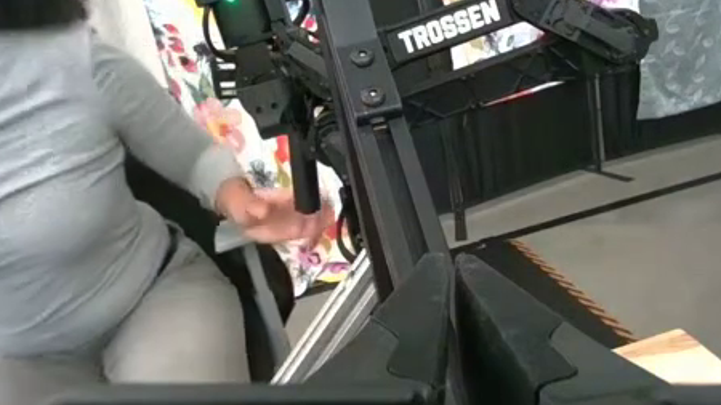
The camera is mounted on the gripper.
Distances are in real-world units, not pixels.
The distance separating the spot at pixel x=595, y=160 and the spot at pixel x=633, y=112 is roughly 263 mm.
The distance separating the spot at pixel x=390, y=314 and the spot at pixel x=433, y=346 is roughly 11 mm.
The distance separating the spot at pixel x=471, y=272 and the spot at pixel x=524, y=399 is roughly 34 mm.
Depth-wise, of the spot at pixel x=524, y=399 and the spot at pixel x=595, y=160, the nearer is the spot at pixel x=524, y=399.
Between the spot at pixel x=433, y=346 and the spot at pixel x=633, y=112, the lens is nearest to the spot at pixel x=433, y=346.
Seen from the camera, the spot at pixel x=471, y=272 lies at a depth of 94 mm.
